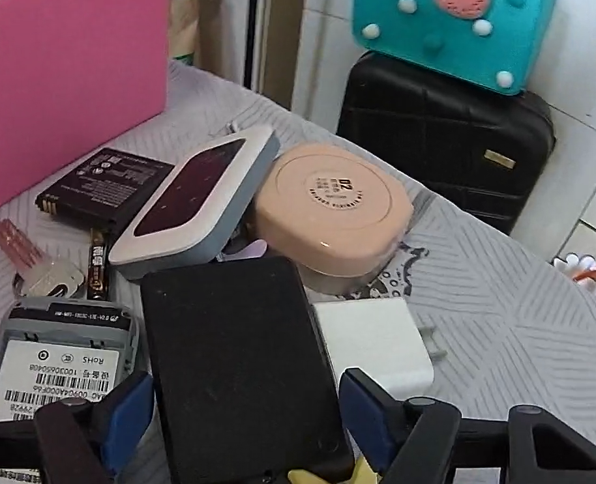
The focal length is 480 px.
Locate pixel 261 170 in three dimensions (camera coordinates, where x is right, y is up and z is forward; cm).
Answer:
(-1.7, 3.3, 22.5)

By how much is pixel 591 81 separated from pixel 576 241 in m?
0.365

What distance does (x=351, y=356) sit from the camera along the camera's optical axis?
0.599 feet

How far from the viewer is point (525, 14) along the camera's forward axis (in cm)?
62.0

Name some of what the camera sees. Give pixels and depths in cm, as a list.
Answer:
- peach compact (332, 212): 22.9 cm
- battery (107, 189): 23.5 cm
- black flat case (237, 342): 17.0 cm
- white charger (381, 342): 19.0 cm
- key (35, 270): 20.2 cm
- teal bag (452, 3): 64.9 cm

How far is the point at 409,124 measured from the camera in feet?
2.554

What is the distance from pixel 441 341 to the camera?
0.702 feet

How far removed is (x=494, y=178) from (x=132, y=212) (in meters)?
0.677

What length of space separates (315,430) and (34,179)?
7.65 inches

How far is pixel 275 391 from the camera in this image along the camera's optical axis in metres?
0.161

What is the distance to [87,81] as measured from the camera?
23.0 cm

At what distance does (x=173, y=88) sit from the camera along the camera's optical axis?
33.2cm

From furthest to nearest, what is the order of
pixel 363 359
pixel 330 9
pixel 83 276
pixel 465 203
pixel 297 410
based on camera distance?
pixel 330 9 → pixel 465 203 → pixel 83 276 → pixel 363 359 → pixel 297 410

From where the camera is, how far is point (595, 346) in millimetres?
228

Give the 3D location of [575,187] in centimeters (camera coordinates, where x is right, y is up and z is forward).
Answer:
(58.9, 12.0, 90.0)

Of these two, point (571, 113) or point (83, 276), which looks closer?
point (83, 276)

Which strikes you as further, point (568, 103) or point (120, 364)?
point (568, 103)

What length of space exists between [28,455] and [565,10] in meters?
0.964
